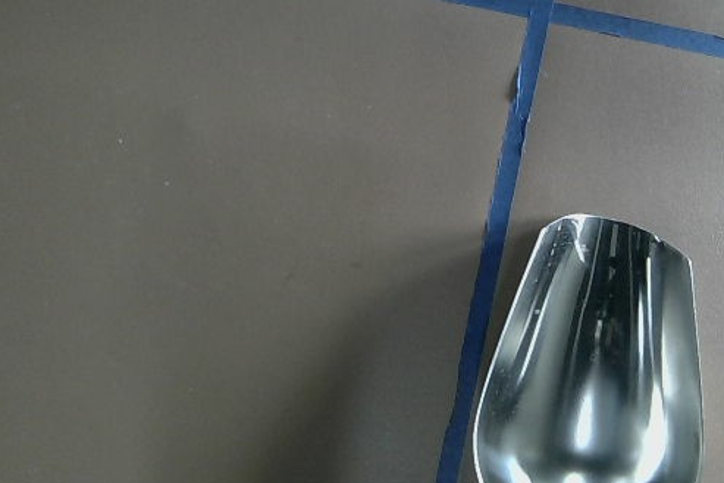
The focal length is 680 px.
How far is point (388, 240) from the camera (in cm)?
32.4
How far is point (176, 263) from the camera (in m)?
0.321
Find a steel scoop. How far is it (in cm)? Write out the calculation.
Position in the image: (591, 404)
Edge pixels: (482, 389), (701, 389)
Apparent span = 701 − 482 = 219 px
Actual span ≈ 9.9 cm
Distance from the camera = focal length × actual span ÷ apparent span = 680 × 9.9 ÷ 219 = 30.7 cm
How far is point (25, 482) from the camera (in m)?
0.319
